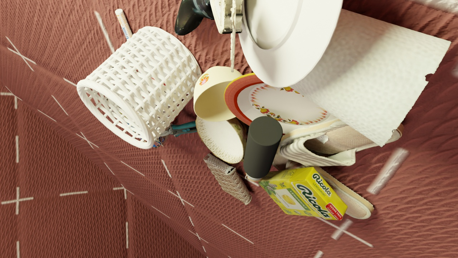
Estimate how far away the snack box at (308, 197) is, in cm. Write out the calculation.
Opposite edges: (258, 181), (347, 207)
Real size ≈ 20.3 cm
Size in pixels = √((347 − 258)² + (207 − 181)²) = 93 px
Focal length ≈ 330 px
Depth = focal length × real size / size in pixels = 330 × 20.3 / 93 = 72.0 cm
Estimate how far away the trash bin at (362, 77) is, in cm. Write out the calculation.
Opposite edges: (432, 35), (365, 137)
Real size ≈ 14.8 cm
Size in pixels = √((432 − 365)² + (137 − 35)²) = 122 px
Depth = focal length × real size / size in pixels = 330 × 14.8 / 122 = 40.0 cm
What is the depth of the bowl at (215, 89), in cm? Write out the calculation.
Opposite edges: (217, 66), (217, 121)
Real size ≈ 10.7 cm
Size in pixels = 121 − 66 = 55 px
Depth = focal length × real size / size in pixels = 330 × 10.7 / 55 = 64.2 cm
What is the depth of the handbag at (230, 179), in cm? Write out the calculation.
Opposite edges: (212, 155), (245, 205)
Real size ≈ 18.9 cm
Size in pixels = √((245 − 212)² + (205 − 155)²) = 60 px
Depth = focal length × real size / size in pixels = 330 × 18.9 / 60 = 103.9 cm
